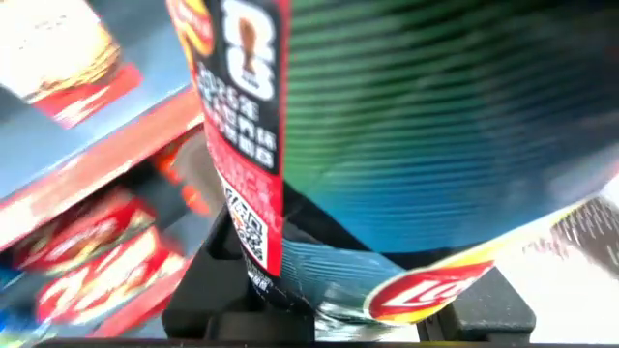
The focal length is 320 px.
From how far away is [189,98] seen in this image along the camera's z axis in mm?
372
